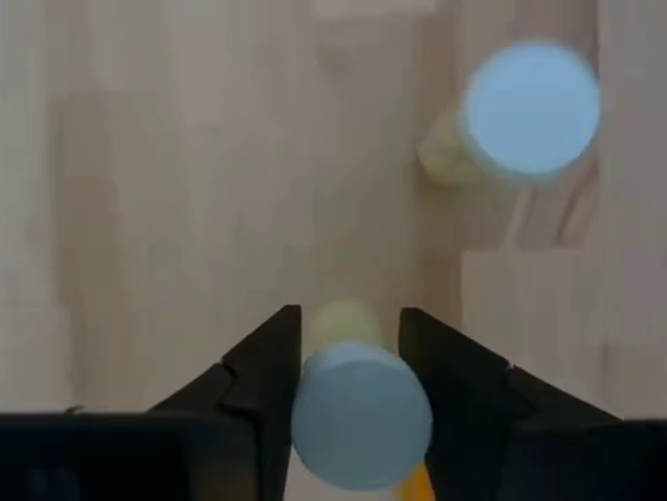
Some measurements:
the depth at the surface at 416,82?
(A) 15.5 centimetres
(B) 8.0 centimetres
(A) 15.5 centimetres
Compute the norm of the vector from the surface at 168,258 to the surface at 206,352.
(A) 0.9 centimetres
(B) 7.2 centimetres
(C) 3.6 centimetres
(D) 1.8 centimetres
(C) 3.6 centimetres
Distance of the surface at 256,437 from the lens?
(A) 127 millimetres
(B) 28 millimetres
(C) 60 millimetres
(C) 60 millimetres
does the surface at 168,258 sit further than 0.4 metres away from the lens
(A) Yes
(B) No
(B) No
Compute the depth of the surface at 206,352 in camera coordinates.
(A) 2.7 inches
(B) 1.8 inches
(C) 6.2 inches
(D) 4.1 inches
(C) 6.2 inches
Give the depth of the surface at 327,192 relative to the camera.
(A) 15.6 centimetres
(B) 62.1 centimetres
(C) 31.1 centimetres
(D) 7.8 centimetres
(A) 15.6 centimetres
